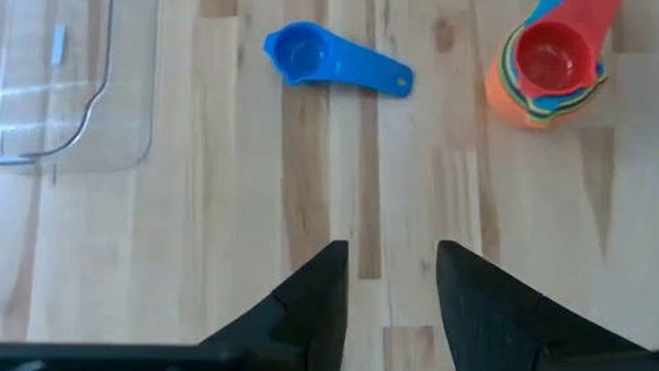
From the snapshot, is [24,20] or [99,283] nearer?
[99,283]

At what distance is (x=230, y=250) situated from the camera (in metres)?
0.39

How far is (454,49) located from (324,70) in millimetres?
125

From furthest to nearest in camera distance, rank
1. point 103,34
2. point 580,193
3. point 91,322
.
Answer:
point 103,34 → point 91,322 → point 580,193

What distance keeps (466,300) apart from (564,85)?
11.97 inches

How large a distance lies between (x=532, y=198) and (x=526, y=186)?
0.47 inches

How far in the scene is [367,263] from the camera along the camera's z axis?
1.220ft

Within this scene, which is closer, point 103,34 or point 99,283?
point 99,283

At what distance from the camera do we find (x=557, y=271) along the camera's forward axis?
35.5 cm

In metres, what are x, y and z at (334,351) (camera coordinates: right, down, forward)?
(0.001, 0.032, 0.082)

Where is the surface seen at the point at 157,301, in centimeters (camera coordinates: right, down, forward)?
(-14.9, 10.2, 38.4)

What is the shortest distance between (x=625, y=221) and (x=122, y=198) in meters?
0.45

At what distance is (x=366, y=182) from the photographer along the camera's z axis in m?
0.38

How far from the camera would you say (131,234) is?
0.40 meters

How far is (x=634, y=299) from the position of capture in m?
0.35

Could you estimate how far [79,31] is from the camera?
43.1 centimetres

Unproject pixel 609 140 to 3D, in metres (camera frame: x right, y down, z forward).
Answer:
(0.253, -0.041, 0.367)

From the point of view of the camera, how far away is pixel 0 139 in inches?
16.58

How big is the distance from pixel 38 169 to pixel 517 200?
0.44 metres

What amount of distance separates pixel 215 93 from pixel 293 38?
0.09 metres

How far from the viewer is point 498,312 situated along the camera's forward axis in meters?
0.07

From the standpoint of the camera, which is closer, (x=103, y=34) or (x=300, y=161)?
(x=300, y=161)

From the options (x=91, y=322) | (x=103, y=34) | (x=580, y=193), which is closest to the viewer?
(x=580, y=193)
